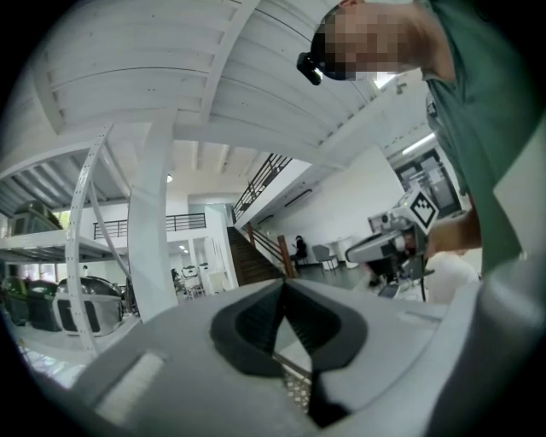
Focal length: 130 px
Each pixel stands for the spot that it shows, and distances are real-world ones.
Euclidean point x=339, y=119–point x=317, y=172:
1.70 m.
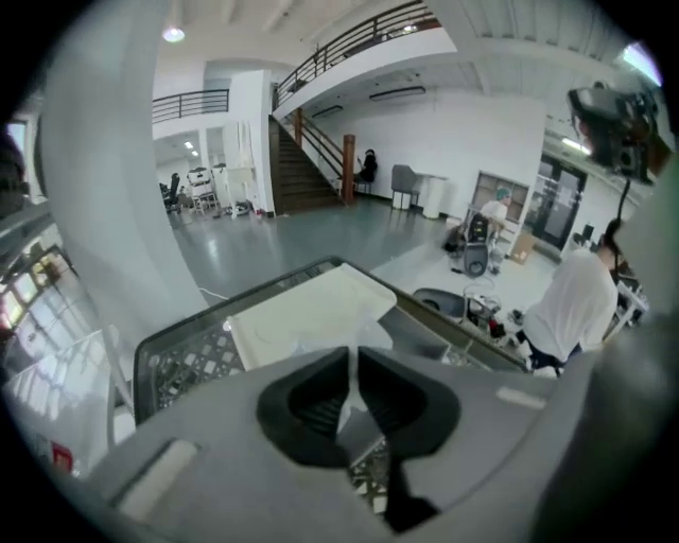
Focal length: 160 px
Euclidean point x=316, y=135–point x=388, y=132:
1.74 m.
